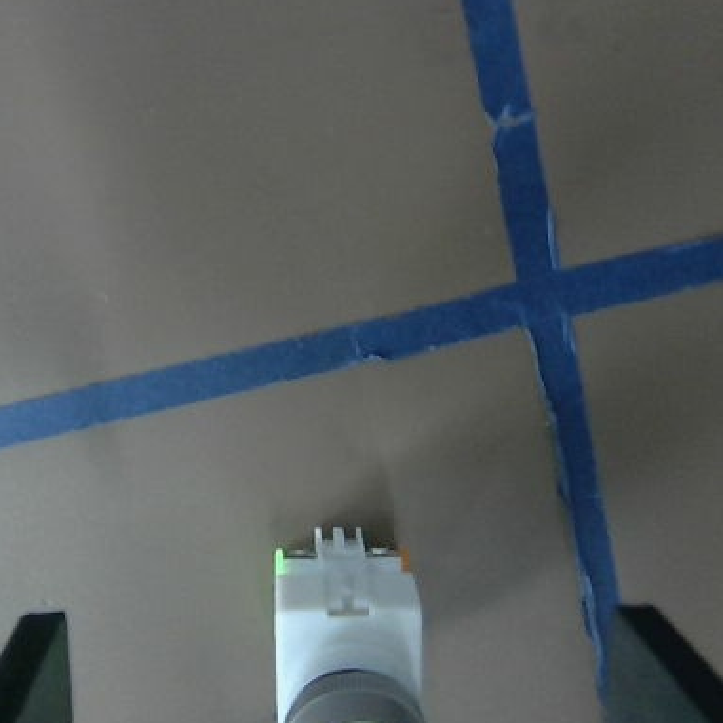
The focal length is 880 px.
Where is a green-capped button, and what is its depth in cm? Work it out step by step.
Pixel: (347, 664)
Opposite edges: (275, 649), (423, 644)
Size in the image = sqrt((423 - 275)^2 + (649 - 644)^2) = 148 px
Actual size: about 3.0 cm
Distance from the camera = focal length * actual size / size in the image = 880 * 3.0 / 148 = 17.8 cm
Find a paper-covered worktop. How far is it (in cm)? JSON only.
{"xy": [27, 139], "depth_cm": 19.0}
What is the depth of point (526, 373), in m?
0.200
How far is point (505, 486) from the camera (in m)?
0.206
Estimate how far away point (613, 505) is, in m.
0.207
